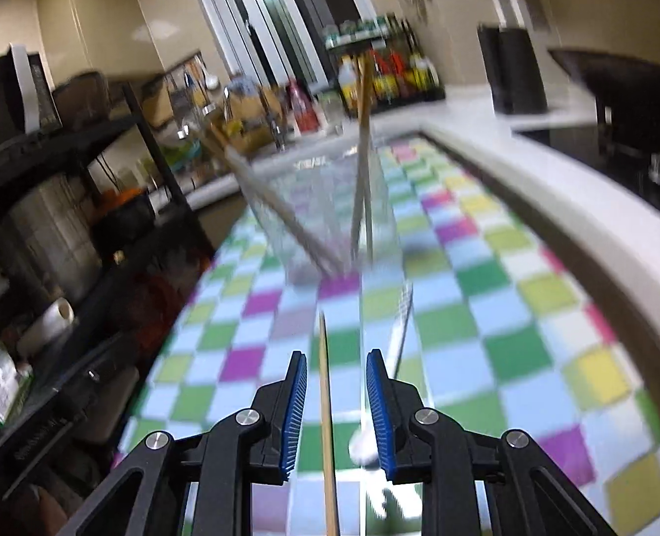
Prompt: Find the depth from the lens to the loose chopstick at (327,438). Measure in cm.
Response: ~19.4 centimeters.

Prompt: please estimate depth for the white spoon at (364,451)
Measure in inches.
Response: ~6.6 inches.

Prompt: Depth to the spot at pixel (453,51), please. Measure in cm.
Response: ~77.3 centimeters.

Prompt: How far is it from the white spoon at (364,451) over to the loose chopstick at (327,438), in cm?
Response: ~3.7 centimeters.

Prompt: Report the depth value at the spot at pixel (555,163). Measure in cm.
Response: ~31.4 centimeters.

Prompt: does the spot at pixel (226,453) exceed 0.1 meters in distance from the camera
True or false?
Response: False.

